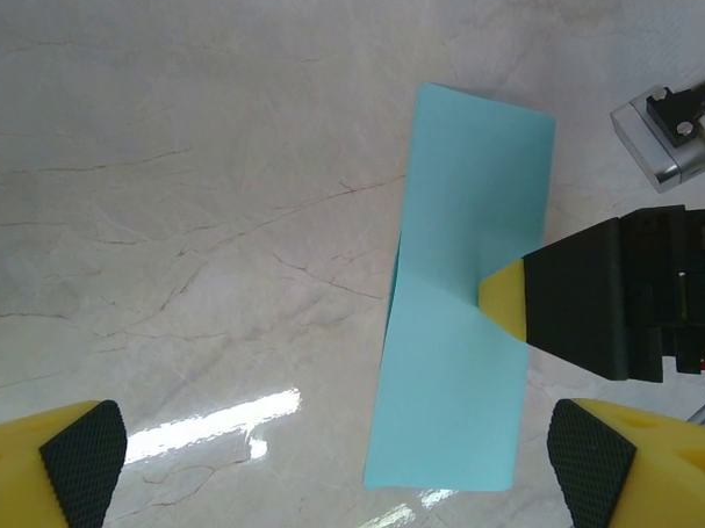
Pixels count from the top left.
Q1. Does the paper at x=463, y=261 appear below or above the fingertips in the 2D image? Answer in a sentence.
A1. In the 2D image, the paper at x=463, y=261 is above the fingertips.

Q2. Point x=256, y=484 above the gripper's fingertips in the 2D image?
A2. No.

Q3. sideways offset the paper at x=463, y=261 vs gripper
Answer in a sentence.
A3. The lateral move that lines the hand up with the paper at x=463, y=261 is 6.9 cm to the right.

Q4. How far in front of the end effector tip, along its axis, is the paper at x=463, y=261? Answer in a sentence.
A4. The gripper's remaining advance to be level with the paper at x=463, y=261 is 14.3 cm.

